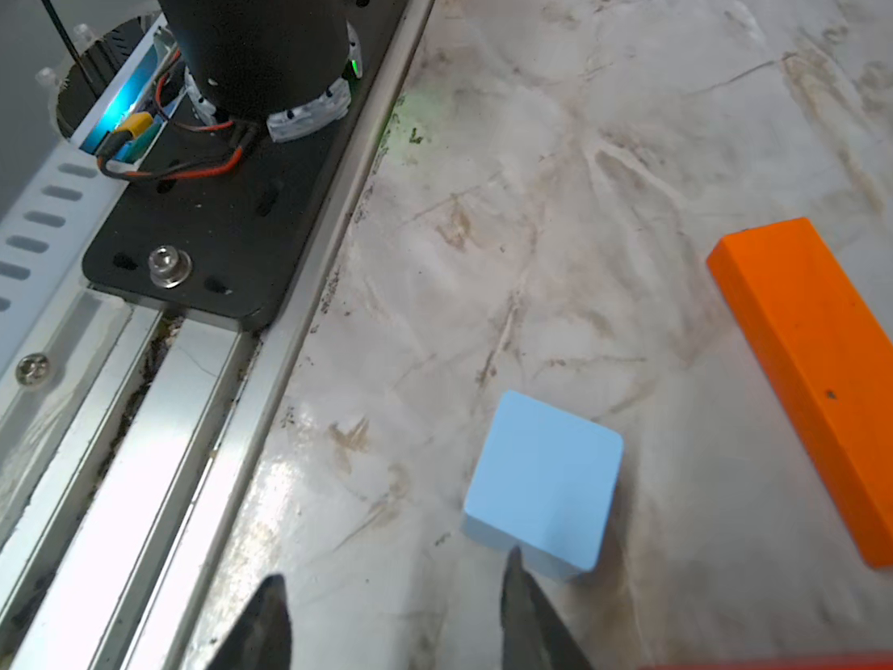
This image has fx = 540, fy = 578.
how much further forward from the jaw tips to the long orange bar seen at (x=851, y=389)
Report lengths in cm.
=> 5.7 cm
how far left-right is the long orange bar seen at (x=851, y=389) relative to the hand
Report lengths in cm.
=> 11.9 cm to the right
